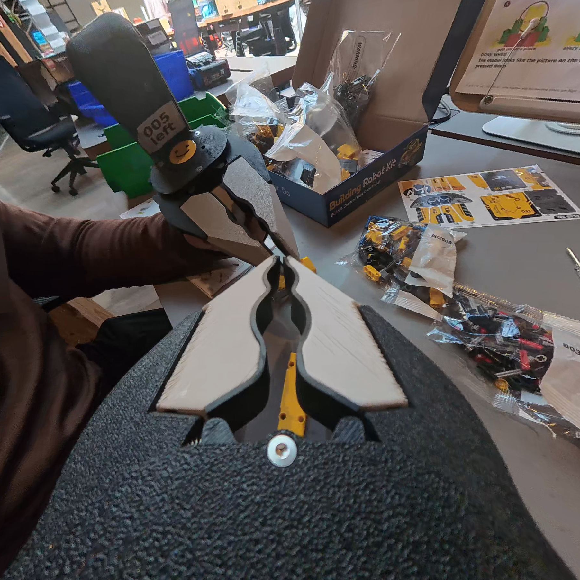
1. Would the point at (558, 23) be farther from the viewpoint than the point at (12, 102)? Reply YES or NO.
NO
2. Along the viewing direction, how far away is the point at (57, 135)? Use centimeters.
231.8 cm
3. How far away does the point at (115, 345) sit from the point where this was shot? Use centimeters.
44.8 cm
4. How far does the point at (558, 23) sit from the point at (398, 265)? Use centimeters.
37.8 cm
5. Which of the two, the point at (398, 265) or the point at (489, 120), is further from the camera?
the point at (489, 120)
6. depth from camera for the point at (141, 26)
Use centimeters.
80.4 cm
7. How far is it from the point at (141, 26) over to the point at (115, 345)? Use centimeters.
102.0 cm
